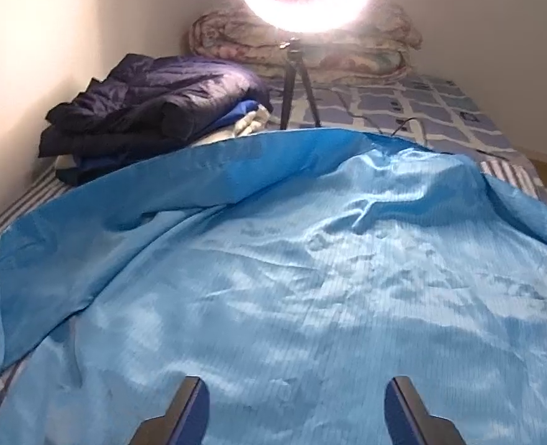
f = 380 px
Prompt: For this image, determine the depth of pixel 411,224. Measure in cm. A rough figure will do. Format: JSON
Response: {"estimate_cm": 49}

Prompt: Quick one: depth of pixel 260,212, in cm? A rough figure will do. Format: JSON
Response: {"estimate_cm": 51}

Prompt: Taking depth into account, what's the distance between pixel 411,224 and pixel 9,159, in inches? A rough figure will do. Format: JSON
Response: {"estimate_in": 28}

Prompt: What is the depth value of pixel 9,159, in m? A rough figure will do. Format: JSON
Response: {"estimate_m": 0.60}

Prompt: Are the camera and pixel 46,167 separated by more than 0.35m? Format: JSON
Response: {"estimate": true}

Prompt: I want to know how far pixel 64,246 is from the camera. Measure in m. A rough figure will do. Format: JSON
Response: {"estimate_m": 0.45}

